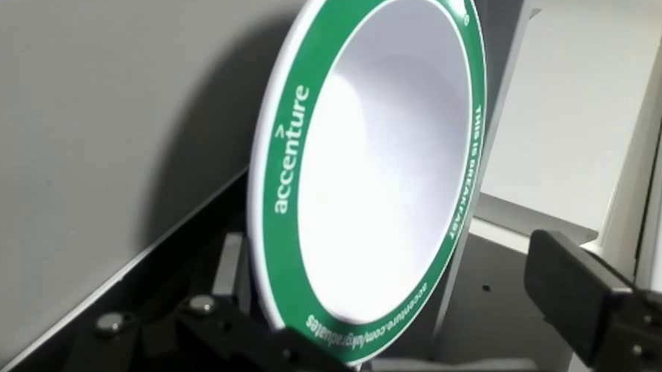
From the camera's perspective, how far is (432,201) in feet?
0.827

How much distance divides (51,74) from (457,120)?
17.8 cm

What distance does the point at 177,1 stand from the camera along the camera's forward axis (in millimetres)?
147

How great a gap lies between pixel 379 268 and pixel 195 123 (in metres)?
0.113

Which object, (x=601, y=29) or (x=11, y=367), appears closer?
(x=11, y=367)

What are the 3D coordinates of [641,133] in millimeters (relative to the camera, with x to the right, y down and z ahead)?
(270, -46, 470)

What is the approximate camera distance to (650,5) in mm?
914

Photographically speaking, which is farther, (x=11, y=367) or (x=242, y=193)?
(x=242, y=193)

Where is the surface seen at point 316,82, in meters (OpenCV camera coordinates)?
(-0.005, -0.031, 0.150)

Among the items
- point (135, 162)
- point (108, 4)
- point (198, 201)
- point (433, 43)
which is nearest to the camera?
point (108, 4)

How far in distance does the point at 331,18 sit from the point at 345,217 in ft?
0.383

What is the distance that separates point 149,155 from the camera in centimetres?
15.7

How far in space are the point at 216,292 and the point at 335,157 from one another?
12.9cm

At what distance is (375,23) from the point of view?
188 millimetres

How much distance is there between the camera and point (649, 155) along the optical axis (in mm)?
440

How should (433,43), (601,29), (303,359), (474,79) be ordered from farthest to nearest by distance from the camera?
(601,29)
(474,79)
(433,43)
(303,359)

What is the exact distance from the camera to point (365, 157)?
251 mm

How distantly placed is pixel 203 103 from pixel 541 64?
1.714 ft

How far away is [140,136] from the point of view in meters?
0.151

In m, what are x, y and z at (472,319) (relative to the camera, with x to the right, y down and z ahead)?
(0.095, 0.091, 0.356)

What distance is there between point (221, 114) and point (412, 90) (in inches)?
3.75

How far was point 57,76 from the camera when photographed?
0.397ft
